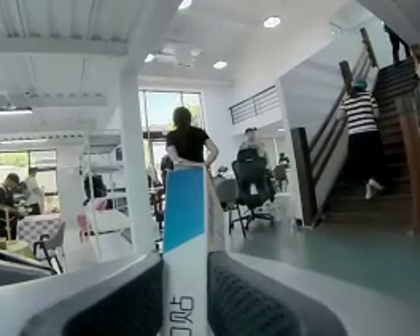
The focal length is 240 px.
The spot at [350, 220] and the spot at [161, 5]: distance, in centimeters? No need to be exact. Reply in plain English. Between the spot at [350, 220] and the spot at [161, 5], the distance is 327 cm.
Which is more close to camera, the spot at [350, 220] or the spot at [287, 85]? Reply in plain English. Out of the spot at [350, 220] and the spot at [287, 85], closest to the camera is the spot at [350, 220].
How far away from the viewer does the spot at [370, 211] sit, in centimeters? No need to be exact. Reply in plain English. The photo places the spot at [370, 211] at a depth of 277 cm.
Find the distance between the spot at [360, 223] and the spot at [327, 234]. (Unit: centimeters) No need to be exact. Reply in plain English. From the spot at [360, 223] to the spot at [327, 234] it is 51 cm.
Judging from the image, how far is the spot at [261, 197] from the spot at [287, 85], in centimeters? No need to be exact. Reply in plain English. A string stretched from the spot at [261, 197] to the spot at [287, 85] would measure 175 cm.
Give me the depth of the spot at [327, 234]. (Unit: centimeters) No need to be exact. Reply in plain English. The depth of the spot at [327, 234] is 273 cm.
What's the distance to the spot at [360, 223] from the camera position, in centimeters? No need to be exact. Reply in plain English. The scene depth at the spot at [360, 223] is 280 cm.
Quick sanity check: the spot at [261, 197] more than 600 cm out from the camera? no
